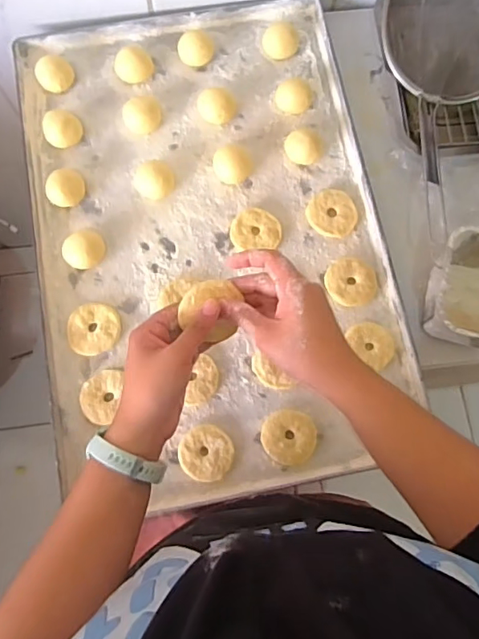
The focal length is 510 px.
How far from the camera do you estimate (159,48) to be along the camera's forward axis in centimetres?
67.4

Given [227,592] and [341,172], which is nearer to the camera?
[227,592]

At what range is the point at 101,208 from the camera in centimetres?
62.8

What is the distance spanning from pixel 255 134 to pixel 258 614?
1.847 feet

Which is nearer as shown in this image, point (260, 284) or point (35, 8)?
point (260, 284)

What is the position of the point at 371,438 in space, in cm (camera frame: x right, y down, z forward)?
(10.0, 9.0, 38.5)

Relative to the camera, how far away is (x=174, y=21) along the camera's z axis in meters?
0.672

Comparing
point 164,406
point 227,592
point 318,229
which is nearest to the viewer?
point 227,592

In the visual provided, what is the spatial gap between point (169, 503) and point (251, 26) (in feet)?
2.019

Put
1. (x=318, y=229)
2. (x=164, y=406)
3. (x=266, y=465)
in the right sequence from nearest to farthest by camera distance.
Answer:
(x=164, y=406) → (x=266, y=465) → (x=318, y=229)

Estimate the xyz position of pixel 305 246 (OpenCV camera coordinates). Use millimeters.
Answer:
(81, -90, 624)

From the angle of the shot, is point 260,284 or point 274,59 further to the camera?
point 274,59

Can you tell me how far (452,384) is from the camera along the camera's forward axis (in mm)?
1300

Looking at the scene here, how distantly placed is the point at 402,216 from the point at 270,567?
0.510 metres

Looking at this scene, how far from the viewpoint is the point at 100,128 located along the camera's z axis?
2.130 feet

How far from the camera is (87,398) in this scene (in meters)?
0.569

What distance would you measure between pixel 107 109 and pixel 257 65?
0.675 ft

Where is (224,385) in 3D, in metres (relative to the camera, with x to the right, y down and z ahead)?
(-0.017, 0.076, 0.583)

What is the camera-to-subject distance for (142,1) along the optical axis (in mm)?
649

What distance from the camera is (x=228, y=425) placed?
1.890ft

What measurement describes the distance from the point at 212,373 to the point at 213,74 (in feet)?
1.291

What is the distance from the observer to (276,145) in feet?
2.130

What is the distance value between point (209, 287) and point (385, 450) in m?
0.193
